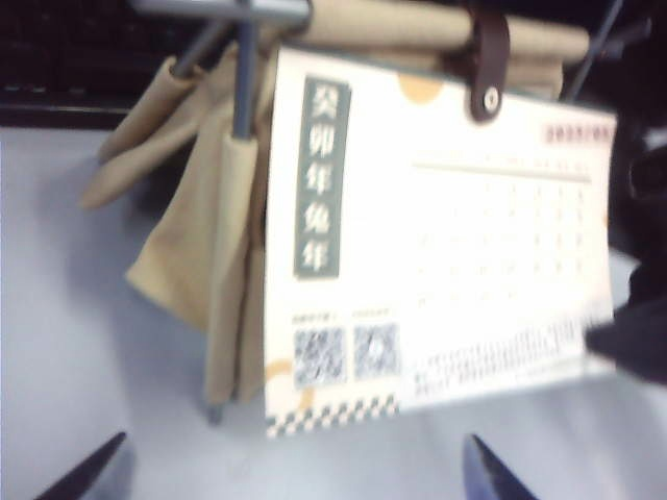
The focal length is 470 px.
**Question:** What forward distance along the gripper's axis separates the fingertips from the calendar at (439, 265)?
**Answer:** About 3.4 inches along the axis.

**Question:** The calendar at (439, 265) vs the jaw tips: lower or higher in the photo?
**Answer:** In the photo, the calendar at (439, 265) appears higher than the jaw tips.

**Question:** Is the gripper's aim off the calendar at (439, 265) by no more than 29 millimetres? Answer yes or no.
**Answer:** No

